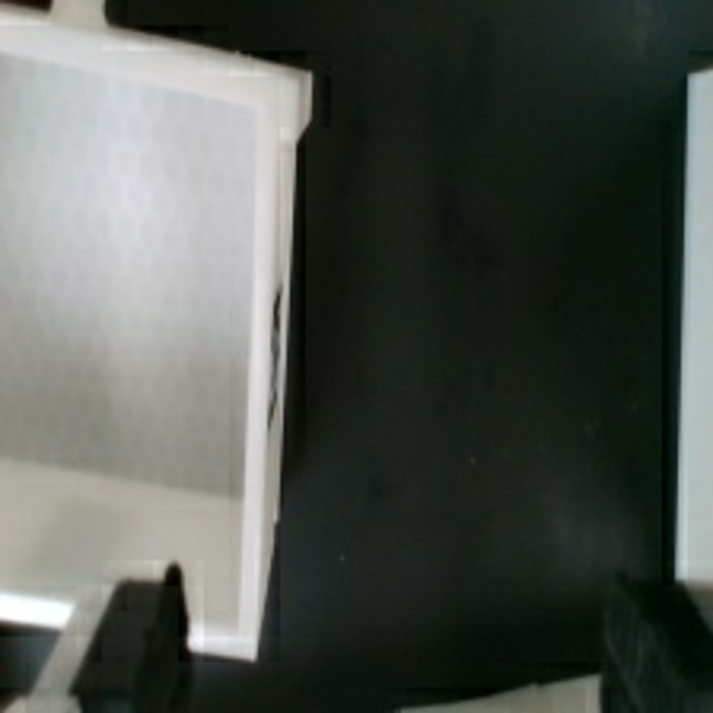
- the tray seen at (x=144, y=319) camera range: 0.160 metres
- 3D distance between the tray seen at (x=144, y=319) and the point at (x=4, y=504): 0.051 metres
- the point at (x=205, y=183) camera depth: 0.153 metres
